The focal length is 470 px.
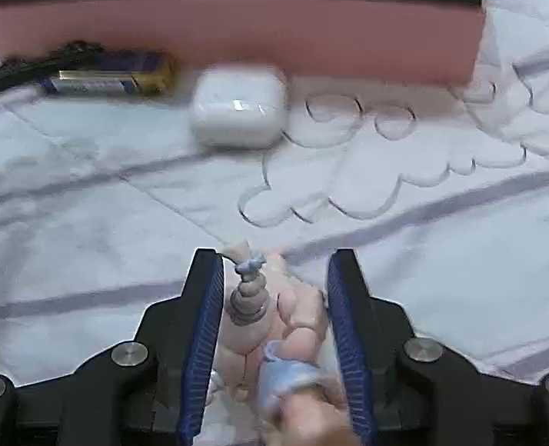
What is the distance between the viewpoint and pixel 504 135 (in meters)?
0.190

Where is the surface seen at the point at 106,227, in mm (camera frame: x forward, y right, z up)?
(194, -71, -4)

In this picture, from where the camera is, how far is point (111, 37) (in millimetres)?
222

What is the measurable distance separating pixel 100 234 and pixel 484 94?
0.605ft

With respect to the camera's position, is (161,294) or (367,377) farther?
(161,294)

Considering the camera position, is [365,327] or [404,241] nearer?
[365,327]

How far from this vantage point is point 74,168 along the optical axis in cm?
21.2

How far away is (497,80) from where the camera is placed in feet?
0.671

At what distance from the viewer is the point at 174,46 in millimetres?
220

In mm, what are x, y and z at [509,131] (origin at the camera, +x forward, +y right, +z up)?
(191, 105, 38)

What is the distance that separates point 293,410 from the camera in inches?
4.13

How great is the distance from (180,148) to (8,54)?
5.78 inches

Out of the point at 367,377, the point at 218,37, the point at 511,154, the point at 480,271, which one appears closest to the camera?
the point at 367,377

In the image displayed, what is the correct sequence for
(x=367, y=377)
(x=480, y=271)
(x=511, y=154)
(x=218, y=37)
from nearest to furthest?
(x=367, y=377)
(x=480, y=271)
(x=511, y=154)
(x=218, y=37)

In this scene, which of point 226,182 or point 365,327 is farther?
point 226,182

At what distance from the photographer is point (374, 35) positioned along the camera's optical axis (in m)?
0.192

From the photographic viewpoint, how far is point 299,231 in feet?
0.603

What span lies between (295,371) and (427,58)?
0.153 metres

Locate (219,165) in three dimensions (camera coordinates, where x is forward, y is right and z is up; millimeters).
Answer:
(204, -24, 25)

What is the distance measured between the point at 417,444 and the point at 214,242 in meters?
0.129

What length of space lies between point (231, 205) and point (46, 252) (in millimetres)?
85

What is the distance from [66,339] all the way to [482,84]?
215 millimetres

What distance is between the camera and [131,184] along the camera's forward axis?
20.4 centimetres
